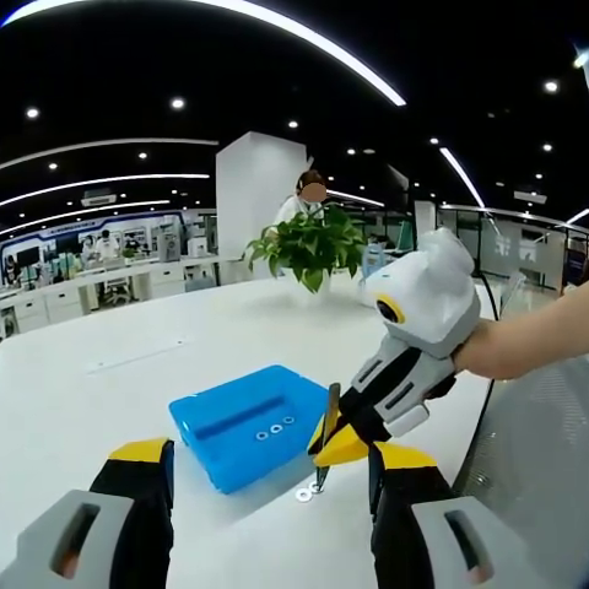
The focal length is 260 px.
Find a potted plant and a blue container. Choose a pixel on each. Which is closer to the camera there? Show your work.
Potted plant: pixel (315, 244), depth ~ 70.3 cm
Blue container: pixel (250, 423), depth ~ 31.3 cm
Compare the depths: 31.3 < 70.3
Answer: blue container
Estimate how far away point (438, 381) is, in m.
0.149
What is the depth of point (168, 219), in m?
4.841
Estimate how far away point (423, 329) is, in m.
0.151
